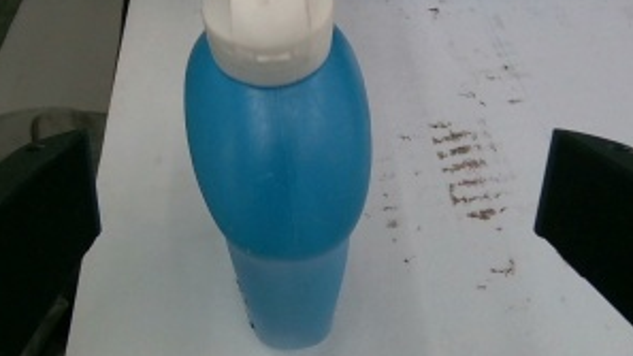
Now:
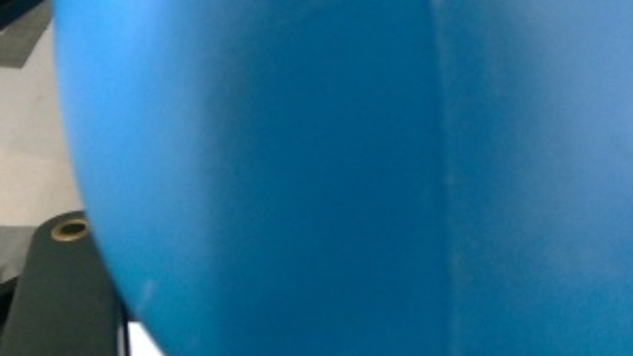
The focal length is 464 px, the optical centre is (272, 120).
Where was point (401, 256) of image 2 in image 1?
out of view
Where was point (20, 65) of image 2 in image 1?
out of view
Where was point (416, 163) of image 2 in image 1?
out of view
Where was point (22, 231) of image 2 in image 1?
[44, 108]
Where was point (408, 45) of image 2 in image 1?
out of view
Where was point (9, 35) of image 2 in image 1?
out of view
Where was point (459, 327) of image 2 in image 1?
out of view
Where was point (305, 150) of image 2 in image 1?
out of view
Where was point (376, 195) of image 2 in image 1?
out of view
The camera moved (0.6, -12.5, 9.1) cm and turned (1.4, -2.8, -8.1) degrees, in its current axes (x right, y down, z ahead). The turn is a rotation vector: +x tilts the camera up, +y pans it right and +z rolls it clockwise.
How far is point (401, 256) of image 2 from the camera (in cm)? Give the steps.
Same point in image 1: out of view, so can't triangulate
Depth by eye ≈ 4.7 cm
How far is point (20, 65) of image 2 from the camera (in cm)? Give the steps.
Same point in image 1: out of view, so can't triangulate
Depth by eye ≈ 126.1 cm
